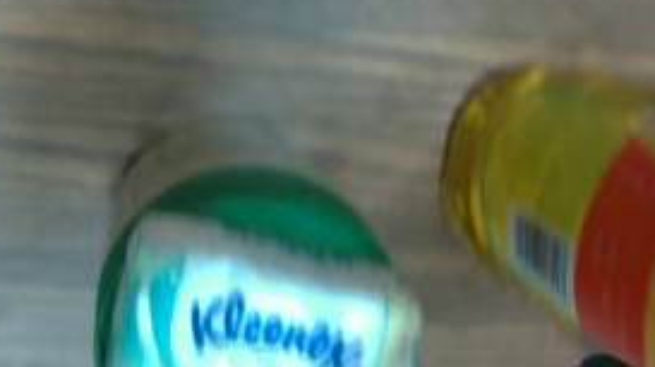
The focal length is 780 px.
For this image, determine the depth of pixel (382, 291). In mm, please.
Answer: approx. 138 millimeters
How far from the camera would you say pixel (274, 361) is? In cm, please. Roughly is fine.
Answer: approx. 13 centimeters
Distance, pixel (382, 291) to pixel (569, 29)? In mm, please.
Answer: approx. 142 millimeters
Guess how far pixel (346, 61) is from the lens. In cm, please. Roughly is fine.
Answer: approx. 23 centimeters
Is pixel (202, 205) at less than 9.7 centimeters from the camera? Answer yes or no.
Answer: no
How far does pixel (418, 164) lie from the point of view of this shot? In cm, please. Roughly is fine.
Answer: approx. 25 centimeters
